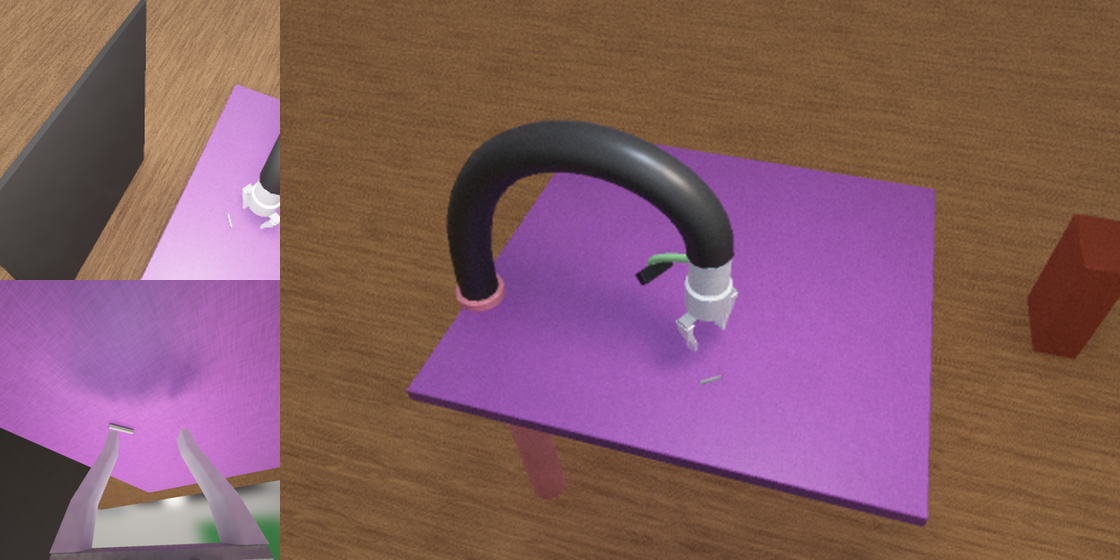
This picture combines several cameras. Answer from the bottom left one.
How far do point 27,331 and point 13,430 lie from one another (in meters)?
0.163

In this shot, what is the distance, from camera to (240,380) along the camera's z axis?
0.146 metres

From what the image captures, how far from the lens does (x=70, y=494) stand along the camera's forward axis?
0.585m

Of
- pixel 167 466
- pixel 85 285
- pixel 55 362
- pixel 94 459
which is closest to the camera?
pixel 85 285

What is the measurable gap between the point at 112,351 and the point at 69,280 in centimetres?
5.0

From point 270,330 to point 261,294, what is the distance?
1.28 inches

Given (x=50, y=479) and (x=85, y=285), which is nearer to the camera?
(x=85, y=285)

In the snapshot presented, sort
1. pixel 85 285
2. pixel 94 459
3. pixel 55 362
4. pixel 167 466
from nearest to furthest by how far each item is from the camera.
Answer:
pixel 85 285 → pixel 55 362 → pixel 94 459 → pixel 167 466

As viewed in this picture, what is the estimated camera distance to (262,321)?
0.106 metres

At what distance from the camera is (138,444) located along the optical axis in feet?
0.779

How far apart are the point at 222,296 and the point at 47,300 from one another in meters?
0.127

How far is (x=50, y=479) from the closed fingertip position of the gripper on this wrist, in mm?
609

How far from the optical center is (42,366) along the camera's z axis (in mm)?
126

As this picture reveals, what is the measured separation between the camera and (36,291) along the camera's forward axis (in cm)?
8.9

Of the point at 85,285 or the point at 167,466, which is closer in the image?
the point at 85,285

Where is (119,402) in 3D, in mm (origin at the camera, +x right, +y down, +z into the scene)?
(-26, -22, 163)

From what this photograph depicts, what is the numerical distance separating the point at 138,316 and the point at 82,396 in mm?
101

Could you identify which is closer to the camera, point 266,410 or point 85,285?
point 85,285

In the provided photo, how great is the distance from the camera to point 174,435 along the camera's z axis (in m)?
0.219

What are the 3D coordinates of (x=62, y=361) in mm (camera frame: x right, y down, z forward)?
(-75, -57, 124)

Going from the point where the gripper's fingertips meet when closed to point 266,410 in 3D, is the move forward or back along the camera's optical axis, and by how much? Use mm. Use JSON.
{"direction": "forward", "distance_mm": 53}

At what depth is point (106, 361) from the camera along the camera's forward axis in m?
0.125

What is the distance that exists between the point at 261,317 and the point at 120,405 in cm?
15.3

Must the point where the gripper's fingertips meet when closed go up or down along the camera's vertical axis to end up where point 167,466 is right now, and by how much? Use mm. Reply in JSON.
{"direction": "down", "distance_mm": 97}

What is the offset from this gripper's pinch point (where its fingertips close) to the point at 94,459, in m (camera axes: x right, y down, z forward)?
(-0.106, 0.069, 0.145)

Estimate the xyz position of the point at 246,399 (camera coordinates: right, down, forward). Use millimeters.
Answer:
(138, -27, 167)

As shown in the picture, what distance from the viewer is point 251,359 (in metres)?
0.129
